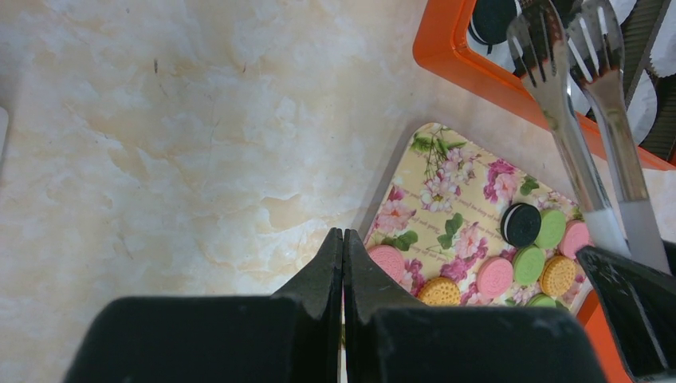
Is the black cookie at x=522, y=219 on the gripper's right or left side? right
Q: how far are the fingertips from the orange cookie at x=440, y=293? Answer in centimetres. 21.7
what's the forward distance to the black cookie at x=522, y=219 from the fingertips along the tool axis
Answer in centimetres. 12.3
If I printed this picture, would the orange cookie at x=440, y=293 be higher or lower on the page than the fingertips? lower
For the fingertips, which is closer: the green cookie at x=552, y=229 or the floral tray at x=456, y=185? floral tray
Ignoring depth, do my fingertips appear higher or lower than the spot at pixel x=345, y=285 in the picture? higher
